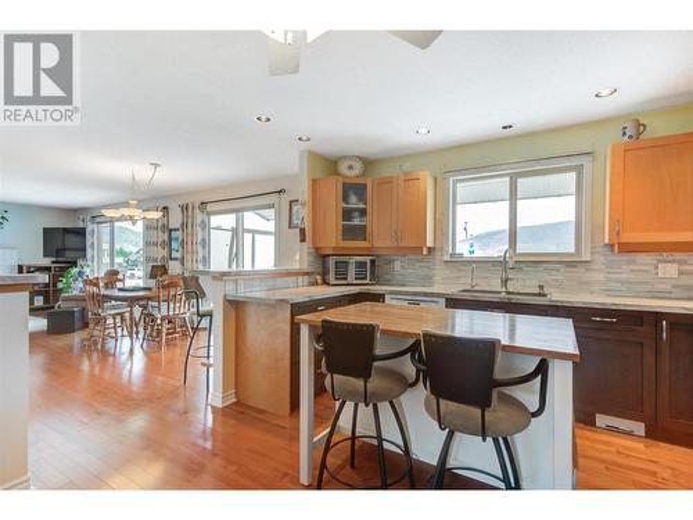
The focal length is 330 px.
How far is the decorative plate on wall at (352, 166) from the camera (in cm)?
396.3
